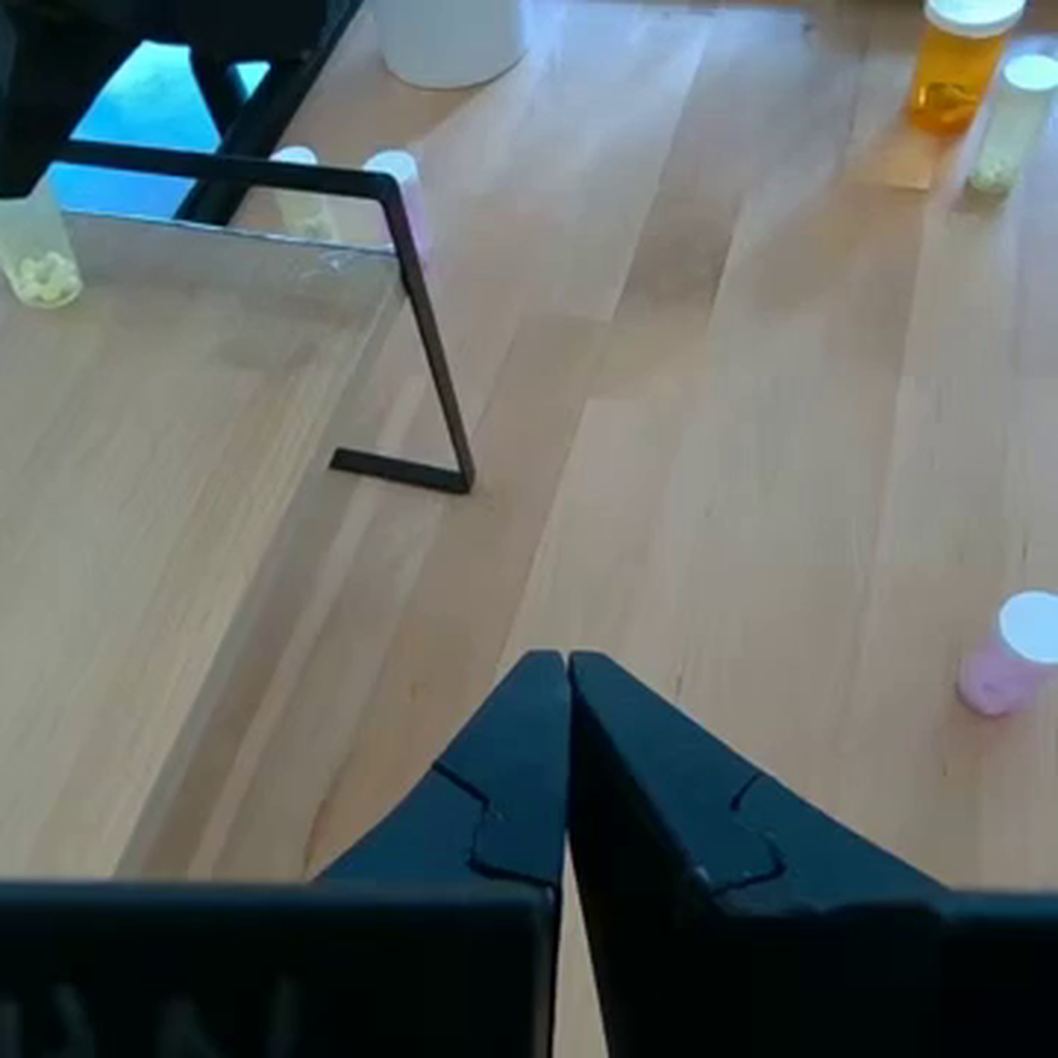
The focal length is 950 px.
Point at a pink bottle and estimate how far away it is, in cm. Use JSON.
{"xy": [1035, 642], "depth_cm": 31.3}
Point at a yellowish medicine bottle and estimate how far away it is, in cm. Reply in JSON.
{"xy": [956, 98], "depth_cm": 51.2}
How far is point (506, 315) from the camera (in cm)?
50.0
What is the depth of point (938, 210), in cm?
49.6
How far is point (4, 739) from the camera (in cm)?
25.6
